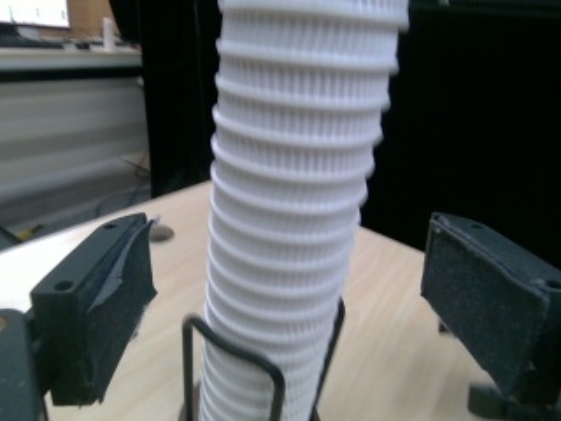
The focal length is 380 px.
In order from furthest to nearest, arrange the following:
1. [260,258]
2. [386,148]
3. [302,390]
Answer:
[386,148] > [302,390] > [260,258]

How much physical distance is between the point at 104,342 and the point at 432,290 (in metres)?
0.076

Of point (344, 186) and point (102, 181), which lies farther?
point (102, 181)

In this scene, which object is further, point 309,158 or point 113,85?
point 113,85

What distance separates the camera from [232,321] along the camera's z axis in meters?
0.200

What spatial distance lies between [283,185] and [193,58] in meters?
1.420

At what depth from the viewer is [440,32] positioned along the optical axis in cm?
104.5

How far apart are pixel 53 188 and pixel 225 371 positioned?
182.6cm

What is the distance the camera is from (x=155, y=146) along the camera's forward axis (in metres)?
1.483

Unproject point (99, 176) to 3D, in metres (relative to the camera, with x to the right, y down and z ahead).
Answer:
(-0.949, -0.179, 1.920)

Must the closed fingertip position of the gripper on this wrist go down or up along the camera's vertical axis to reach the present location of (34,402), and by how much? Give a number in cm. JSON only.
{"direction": "down", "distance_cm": 1.7}

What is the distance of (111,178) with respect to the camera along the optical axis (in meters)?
1.987

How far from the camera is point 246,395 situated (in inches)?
8.49

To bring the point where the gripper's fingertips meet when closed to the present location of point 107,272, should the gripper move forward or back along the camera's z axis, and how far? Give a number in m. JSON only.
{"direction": "back", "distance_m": 0.040}

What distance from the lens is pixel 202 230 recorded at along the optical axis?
0.539 m

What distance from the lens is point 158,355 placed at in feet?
1.101

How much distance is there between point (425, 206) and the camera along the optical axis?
1200 millimetres

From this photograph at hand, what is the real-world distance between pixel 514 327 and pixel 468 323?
0.012 meters

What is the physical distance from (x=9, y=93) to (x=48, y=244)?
1243 millimetres

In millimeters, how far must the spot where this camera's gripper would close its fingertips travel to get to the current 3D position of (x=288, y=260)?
63

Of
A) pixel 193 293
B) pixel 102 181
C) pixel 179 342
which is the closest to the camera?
pixel 179 342

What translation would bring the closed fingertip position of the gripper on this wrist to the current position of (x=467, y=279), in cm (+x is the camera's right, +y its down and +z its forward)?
(3.9, 0.7, -3.0)

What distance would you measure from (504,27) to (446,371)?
0.941 m

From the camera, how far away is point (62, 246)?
457mm

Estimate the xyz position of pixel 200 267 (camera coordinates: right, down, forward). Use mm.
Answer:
(-98, 70, 460)

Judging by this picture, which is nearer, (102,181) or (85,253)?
(85,253)

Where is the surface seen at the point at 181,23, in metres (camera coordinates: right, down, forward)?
(-0.361, -0.679, 1.355)
